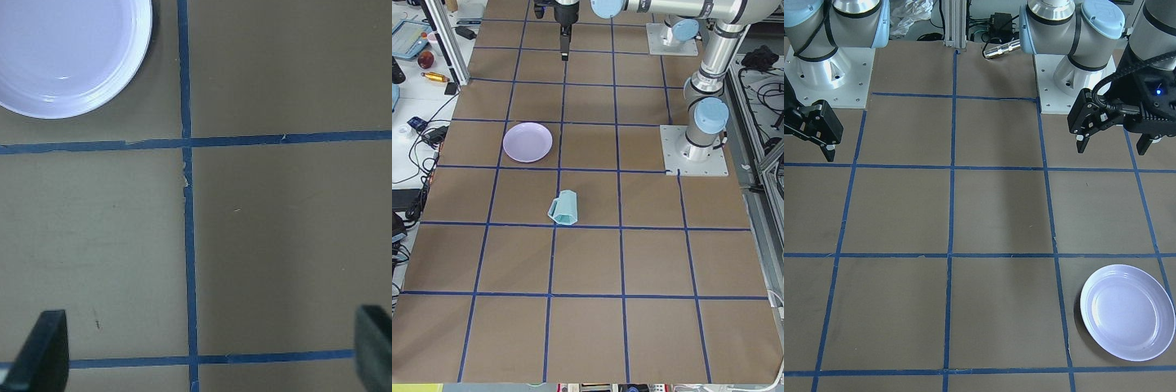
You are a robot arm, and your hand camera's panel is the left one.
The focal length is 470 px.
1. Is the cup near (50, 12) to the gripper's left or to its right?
left
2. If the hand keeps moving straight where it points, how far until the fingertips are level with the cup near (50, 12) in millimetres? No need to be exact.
340 millimetres
